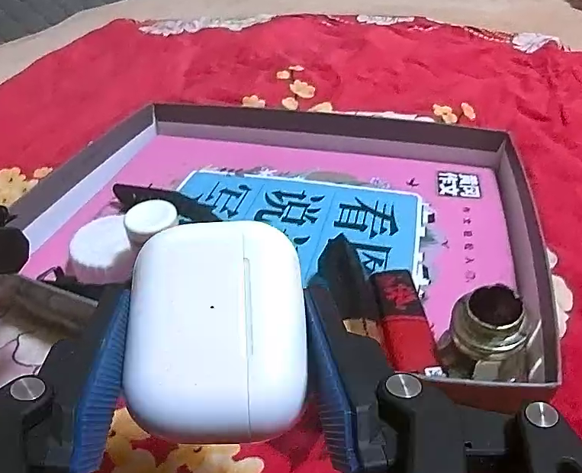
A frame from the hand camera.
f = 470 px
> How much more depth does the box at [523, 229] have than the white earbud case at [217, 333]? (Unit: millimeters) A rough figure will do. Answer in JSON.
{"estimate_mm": 151}
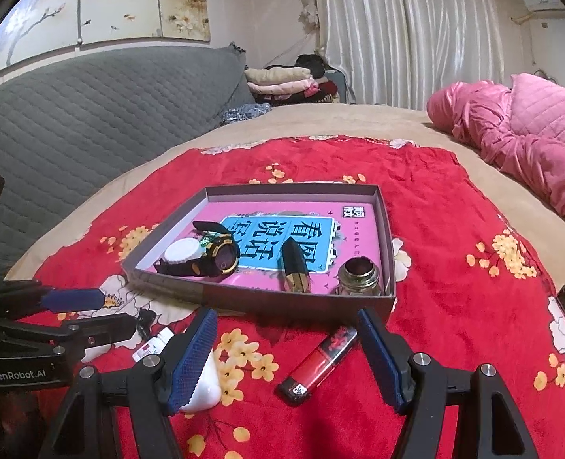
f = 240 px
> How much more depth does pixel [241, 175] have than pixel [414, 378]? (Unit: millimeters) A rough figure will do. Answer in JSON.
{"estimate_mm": 435}
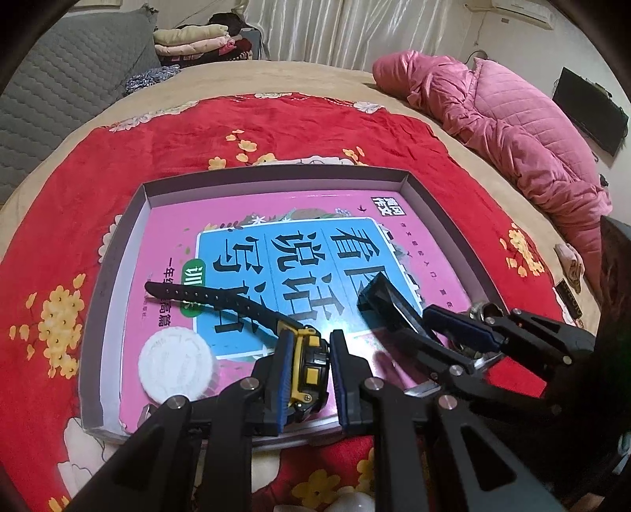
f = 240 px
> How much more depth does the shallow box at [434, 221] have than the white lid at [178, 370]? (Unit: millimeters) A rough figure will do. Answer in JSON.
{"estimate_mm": 118}
